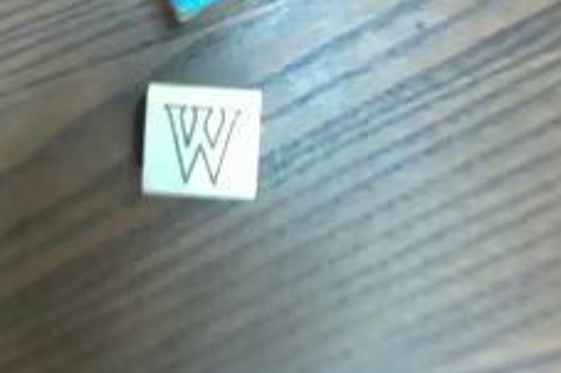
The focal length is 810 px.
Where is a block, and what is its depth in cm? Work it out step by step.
Location: (201, 119)
Opposite edges: (145, 138), (259, 146)
Apparent size = √((259 − 145)² + (146 − 138)²) = 114 px
Actual size ≈ 3.0 cm
Distance = focal length × actual size ÷ apparent size = 810 × 3.0 ÷ 114 = 21.3 cm
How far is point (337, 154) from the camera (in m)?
0.241
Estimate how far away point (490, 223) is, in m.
0.244
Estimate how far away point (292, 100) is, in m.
0.240
